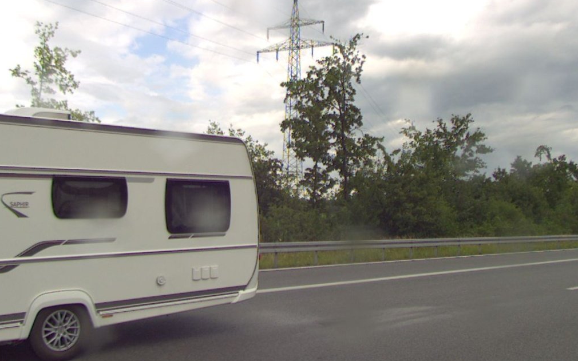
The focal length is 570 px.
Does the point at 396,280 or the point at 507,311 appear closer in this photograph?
the point at 507,311

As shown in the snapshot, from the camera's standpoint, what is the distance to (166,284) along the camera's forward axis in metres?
6.69

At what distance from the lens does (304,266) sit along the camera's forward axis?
17.8 metres

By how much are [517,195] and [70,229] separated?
1789 inches

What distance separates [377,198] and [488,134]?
52.0ft

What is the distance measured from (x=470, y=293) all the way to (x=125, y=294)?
7.96 meters

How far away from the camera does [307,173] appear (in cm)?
3523

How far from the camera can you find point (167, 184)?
676 cm

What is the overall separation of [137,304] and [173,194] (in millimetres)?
1333

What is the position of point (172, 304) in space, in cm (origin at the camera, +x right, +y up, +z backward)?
(-141, -144, -672)

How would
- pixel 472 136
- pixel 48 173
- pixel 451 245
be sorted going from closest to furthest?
pixel 48 173
pixel 451 245
pixel 472 136

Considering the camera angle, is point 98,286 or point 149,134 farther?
point 149,134

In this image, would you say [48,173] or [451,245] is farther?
[451,245]

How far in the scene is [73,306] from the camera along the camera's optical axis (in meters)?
5.81

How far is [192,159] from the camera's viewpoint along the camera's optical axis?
7044mm

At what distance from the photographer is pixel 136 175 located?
21.1 ft

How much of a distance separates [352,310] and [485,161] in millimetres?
38512

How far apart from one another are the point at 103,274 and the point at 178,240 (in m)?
1.06

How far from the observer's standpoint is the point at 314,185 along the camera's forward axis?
3410 cm

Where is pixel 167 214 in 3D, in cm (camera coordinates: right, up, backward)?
(-147, -40, -674)

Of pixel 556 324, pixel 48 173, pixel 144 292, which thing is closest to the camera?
pixel 48 173

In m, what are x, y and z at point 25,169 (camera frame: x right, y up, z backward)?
(-2.66, 0.11, -5.54)

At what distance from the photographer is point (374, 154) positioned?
108 ft
